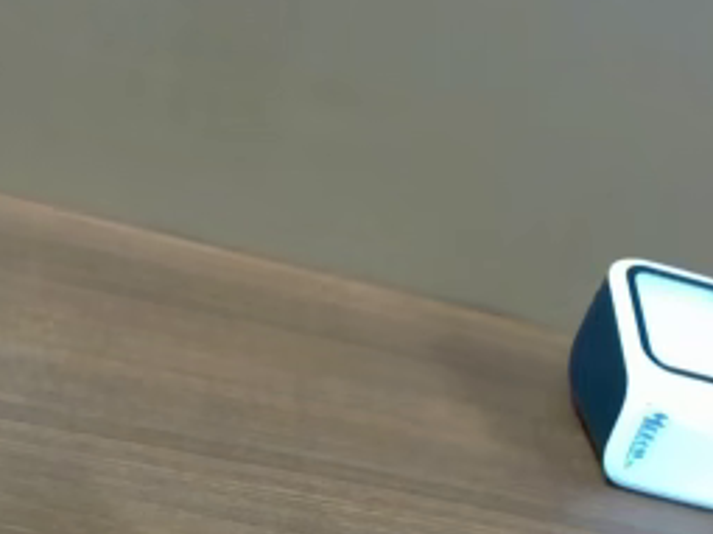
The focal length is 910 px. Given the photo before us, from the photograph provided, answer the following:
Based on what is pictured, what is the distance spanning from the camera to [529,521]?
17.48 inches

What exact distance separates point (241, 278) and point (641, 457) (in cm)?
26.3

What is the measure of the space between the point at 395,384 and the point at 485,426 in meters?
0.06

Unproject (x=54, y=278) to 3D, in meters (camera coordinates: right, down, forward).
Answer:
(-0.178, 0.006, 0.518)

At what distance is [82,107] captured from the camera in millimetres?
586

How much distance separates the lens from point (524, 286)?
65.6 cm

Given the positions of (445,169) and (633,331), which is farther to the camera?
(445,169)

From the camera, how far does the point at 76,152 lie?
1.959 ft

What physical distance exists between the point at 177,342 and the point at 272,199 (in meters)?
0.16

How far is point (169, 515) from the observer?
366 mm

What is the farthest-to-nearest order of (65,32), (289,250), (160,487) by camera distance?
1. (289,250)
2. (65,32)
3. (160,487)

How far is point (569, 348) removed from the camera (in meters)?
0.64

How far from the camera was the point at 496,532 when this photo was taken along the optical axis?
42.6cm

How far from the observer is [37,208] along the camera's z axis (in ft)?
1.96

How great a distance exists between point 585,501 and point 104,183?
36.3 centimetres

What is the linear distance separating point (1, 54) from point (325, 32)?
0.21 metres

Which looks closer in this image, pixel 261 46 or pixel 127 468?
pixel 127 468

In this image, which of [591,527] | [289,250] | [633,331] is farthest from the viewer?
[289,250]

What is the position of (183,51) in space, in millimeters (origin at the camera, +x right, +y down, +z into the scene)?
(-111, -134, 577)

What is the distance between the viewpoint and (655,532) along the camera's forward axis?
46.8 centimetres

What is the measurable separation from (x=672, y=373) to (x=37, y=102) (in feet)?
1.36

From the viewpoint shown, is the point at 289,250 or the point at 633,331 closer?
the point at 633,331

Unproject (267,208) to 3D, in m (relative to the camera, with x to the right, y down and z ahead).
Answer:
(-0.063, -0.039, 0.622)
